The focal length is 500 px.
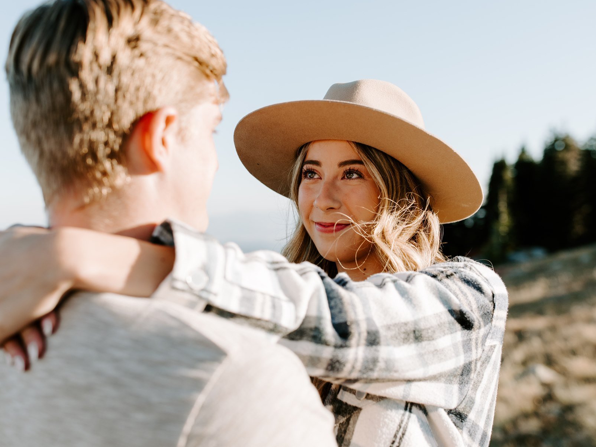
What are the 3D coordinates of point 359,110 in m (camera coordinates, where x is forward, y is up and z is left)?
(2.53, 0.58, -0.31)

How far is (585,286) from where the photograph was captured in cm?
2213

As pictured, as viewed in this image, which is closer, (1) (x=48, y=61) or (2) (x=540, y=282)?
(1) (x=48, y=61)

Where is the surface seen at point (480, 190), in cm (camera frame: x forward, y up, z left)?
(275, 19, -102)

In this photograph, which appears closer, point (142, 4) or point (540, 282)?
point (142, 4)

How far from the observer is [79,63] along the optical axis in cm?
117

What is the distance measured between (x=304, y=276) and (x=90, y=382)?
0.59 m

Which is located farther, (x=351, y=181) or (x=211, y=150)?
(x=351, y=181)

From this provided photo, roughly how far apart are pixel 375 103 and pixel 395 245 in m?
0.76

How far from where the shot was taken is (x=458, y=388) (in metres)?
1.77

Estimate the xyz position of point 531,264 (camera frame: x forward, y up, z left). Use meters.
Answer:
(33.05, -2.80, -15.78)

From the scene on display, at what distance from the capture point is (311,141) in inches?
118

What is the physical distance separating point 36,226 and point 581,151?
148ft

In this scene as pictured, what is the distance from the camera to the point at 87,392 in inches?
39.7

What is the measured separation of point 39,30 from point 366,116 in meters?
1.64

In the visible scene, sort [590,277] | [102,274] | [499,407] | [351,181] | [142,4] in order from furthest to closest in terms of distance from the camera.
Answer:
[590,277], [499,407], [351,181], [142,4], [102,274]

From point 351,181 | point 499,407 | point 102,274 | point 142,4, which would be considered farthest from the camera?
point 499,407

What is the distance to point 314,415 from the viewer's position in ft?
3.66

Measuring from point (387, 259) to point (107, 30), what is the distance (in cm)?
179

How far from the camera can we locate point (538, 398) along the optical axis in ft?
33.0

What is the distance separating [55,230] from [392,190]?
6.54ft

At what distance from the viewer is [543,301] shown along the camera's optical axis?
2141cm

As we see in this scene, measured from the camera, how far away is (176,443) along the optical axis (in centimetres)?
96
